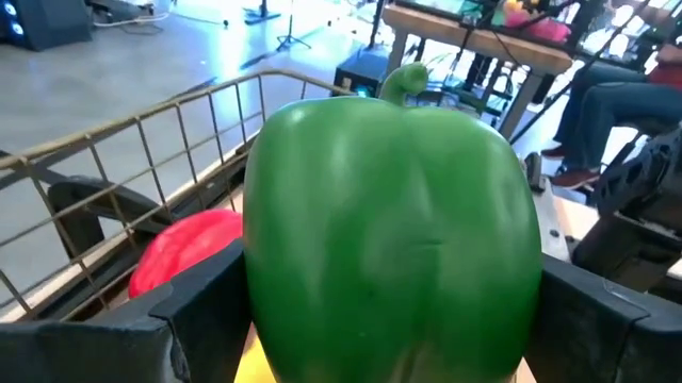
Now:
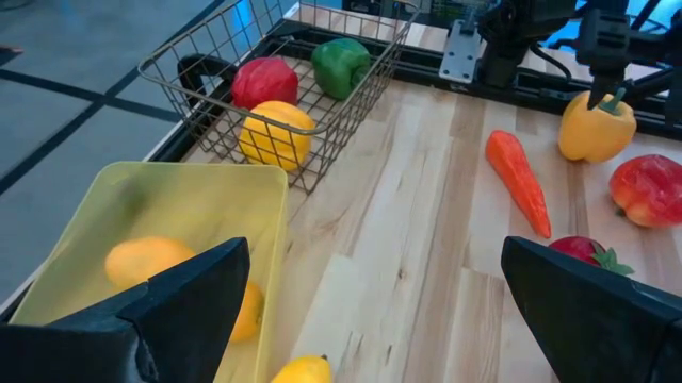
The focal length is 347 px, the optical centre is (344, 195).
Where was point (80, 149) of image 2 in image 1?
out of view
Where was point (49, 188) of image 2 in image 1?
out of view
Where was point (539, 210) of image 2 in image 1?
out of view
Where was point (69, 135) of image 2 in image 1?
out of view
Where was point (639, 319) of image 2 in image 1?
on the gripper
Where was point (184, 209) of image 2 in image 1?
out of view
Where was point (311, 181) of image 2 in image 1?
out of view
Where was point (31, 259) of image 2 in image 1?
out of view
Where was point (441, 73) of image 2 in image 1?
hidden
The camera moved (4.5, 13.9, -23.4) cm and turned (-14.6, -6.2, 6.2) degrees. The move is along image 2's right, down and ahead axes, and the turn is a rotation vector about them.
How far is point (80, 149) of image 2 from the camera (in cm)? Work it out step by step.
Match in image 1: out of view, so can't triangulate
Depth ~ 160.8 cm
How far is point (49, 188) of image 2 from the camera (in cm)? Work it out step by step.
Match in image 1: out of view, so can't triangulate
Depth ~ 146.6 cm
